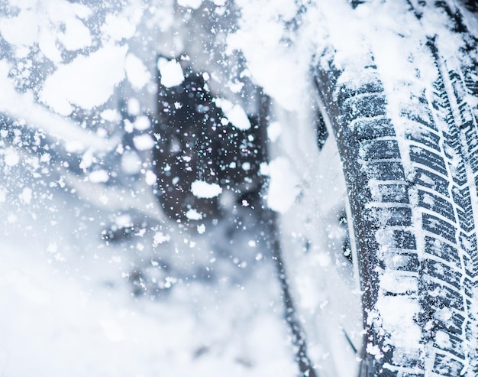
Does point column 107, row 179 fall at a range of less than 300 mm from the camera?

No.

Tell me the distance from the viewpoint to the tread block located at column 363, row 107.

About 411 mm.

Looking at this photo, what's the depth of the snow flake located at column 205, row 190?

About 497 mm.

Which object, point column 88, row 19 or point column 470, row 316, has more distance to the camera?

Point column 88, row 19.

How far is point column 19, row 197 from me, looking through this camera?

About 486 mm.

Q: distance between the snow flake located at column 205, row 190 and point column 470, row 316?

About 230 mm.

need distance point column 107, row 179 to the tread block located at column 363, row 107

About 219 mm.

